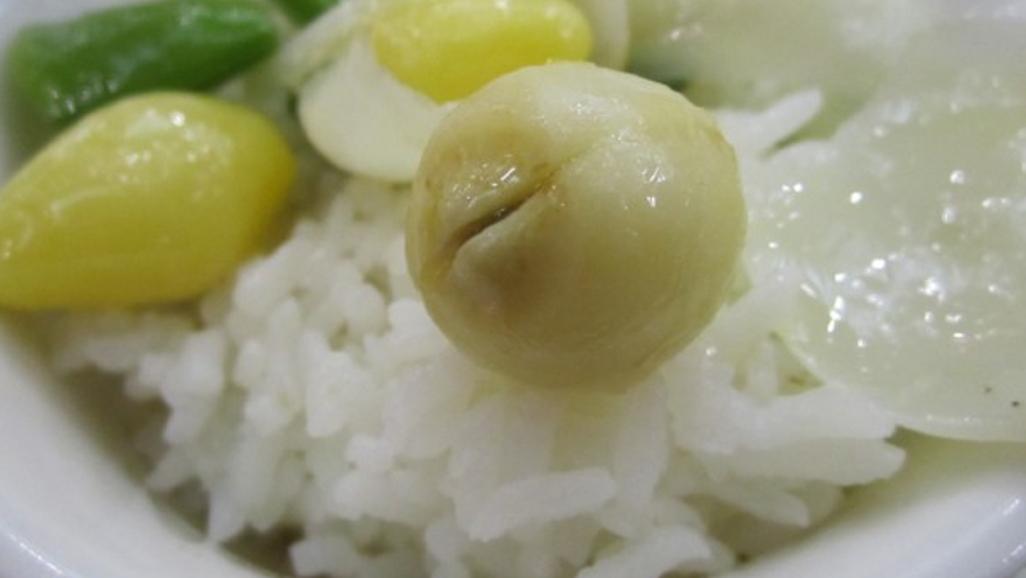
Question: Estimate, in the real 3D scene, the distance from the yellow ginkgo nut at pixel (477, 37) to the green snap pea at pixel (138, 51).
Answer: 0.032 metres

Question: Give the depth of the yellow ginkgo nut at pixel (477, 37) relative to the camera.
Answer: 0.144 metres

